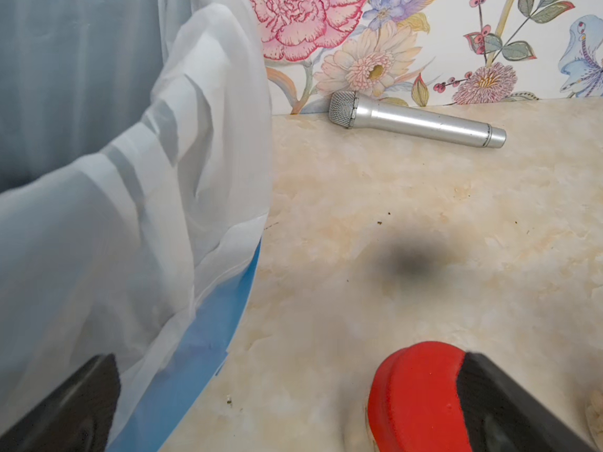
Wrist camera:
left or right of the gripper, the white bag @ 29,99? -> left
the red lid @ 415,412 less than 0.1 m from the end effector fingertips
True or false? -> False
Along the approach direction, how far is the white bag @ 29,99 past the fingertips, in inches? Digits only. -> 7.1
